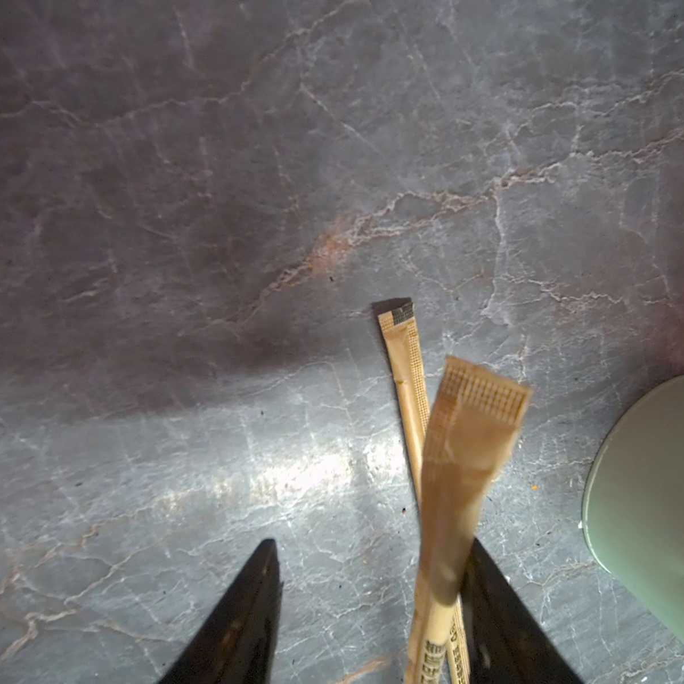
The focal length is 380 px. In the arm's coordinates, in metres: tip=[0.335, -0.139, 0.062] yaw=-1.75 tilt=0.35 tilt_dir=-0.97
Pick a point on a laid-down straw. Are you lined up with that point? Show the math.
Laid-down straw: pixel (397, 321)
Where the gripper would land: (334, 454)
Offset right in the picture ≈ 0.022 m
Offset up in the picture ≈ 0.047 m
Picture right, in the arm's axes = (cos(yaw), sin(yaw)) = (cos(-1.75), sin(-1.75)) = (-0.178, -0.984)
Picture up, in the arm's axes = (-sin(yaw), cos(yaw)) = (0.984, -0.178)
Move = offset right × picture right + offset up × picture up = 0.022 × (-0.178, -0.984) + 0.047 × (0.984, -0.178) = (0.042, -0.030) m
Goal = tip + move = (0.335, -0.139) + (0.042, -0.030) = (0.377, -0.169) m
Distance to move = √(0.042² + (-0.030)²) = 0.052 m
Lined up (within 0.02 m)? 0.052 ≥ 0.02, so no
